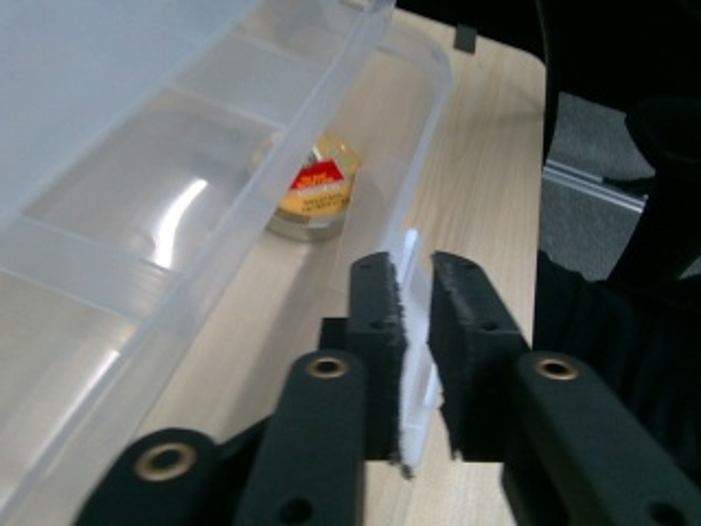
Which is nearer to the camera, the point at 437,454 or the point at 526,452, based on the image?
the point at 526,452

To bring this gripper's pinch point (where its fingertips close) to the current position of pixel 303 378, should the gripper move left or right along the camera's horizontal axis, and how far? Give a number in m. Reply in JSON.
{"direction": "left", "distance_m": 0.021}

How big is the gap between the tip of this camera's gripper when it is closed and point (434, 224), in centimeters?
20.4

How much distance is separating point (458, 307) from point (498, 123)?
0.344 m

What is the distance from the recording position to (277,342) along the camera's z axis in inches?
9.59

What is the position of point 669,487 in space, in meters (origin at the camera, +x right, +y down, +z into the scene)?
(0.032, 0.023, 0.046)

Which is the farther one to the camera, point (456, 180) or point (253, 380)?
point (456, 180)

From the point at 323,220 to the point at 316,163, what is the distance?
39mm

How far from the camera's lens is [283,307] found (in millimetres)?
256

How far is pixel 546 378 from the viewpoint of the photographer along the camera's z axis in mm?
67

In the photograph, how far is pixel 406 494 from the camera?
212 millimetres

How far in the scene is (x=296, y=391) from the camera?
6.6 centimetres

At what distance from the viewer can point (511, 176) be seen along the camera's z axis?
35.2 centimetres

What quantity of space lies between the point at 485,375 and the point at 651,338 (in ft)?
1.147

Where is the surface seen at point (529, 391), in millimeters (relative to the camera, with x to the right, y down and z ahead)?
(25, 18, 65)

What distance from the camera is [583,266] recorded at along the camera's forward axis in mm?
1214

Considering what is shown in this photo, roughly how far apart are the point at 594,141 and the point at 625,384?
143.6 centimetres

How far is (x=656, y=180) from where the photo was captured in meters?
0.448

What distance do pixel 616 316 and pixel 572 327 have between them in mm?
38

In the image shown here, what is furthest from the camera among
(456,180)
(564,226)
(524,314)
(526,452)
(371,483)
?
(564,226)

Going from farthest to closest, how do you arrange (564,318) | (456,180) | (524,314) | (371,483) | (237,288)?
1. (564,318)
2. (456,180)
3. (524,314)
4. (237,288)
5. (371,483)

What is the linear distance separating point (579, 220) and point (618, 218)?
139 mm

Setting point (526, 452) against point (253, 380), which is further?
point (253, 380)

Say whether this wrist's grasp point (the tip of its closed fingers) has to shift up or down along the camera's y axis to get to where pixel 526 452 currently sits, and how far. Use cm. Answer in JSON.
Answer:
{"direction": "down", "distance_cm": 1.9}

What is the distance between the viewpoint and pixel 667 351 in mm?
342

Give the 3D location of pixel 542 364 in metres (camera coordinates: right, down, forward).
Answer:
(0.029, 0.015, 0.070)

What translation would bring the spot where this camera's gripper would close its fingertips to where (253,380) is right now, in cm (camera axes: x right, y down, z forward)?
(-6.1, 4.9, 11.7)
